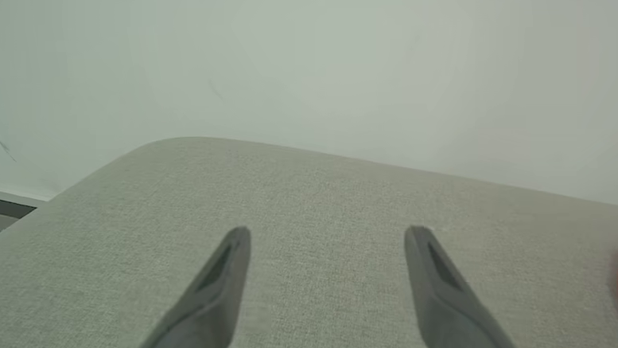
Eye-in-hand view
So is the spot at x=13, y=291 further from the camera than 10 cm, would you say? yes
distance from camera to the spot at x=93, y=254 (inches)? Depth: 11.3 in.
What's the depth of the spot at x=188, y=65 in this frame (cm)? Roughly 68.1 cm from the viewpoint.
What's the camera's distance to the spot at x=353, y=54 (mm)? Estimated at 624 mm.
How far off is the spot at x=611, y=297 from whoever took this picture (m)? The spot at x=611, y=297 sits about 0.270 m away.
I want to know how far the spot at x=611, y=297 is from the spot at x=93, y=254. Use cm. Estimated: 39.8 cm.
